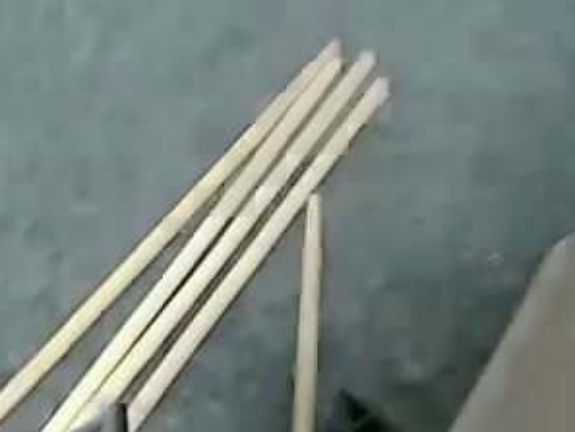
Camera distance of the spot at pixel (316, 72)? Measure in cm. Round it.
28

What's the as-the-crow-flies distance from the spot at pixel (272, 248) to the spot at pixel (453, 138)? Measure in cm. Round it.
6

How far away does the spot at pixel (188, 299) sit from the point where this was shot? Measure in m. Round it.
0.24

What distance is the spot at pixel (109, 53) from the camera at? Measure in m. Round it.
0.29

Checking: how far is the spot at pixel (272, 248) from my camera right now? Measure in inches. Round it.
10

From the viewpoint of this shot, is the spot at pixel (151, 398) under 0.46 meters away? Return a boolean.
True

